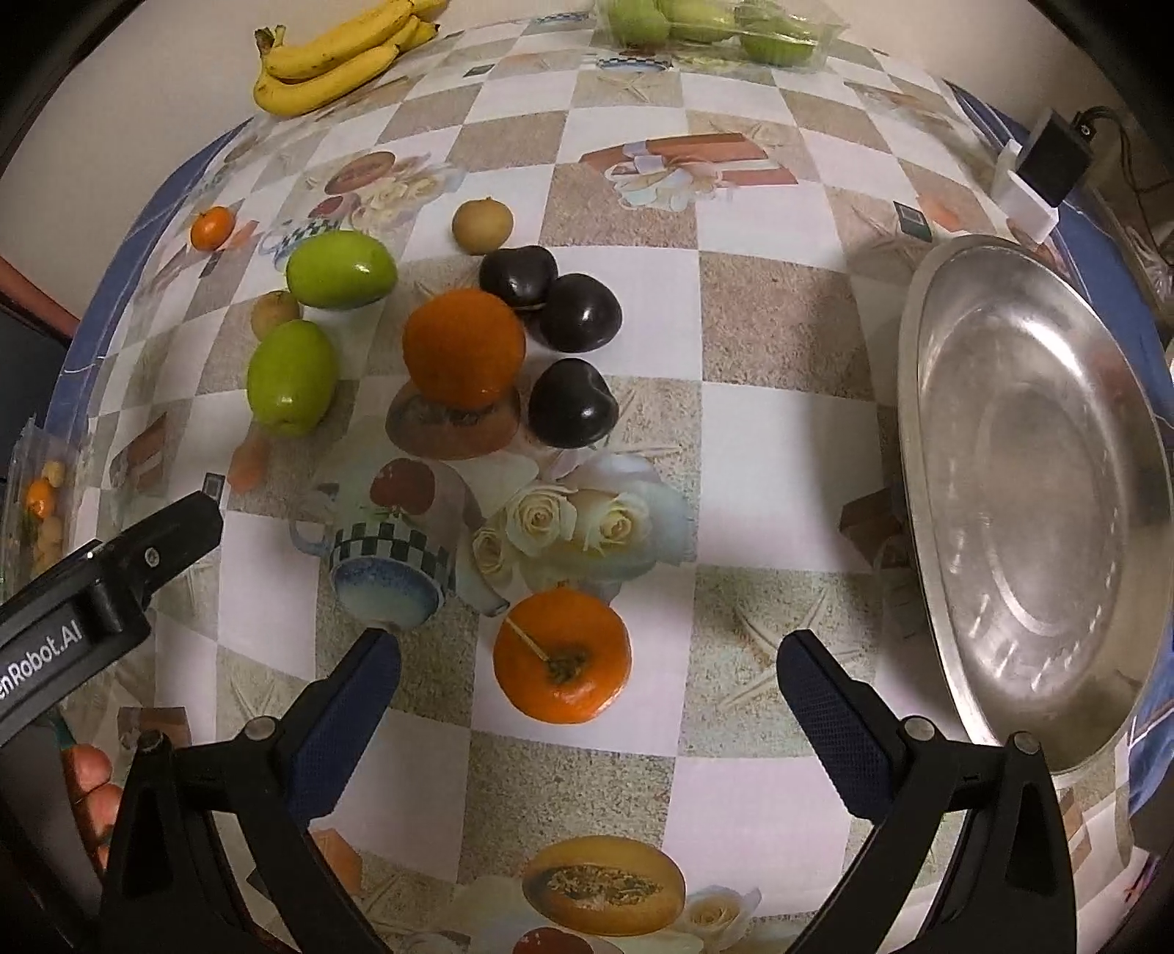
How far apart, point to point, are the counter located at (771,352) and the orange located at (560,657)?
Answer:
Roughly 12.4 centimetres
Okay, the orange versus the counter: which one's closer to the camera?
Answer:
The orange
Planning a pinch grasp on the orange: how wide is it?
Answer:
Roughly 3.5 centimetres
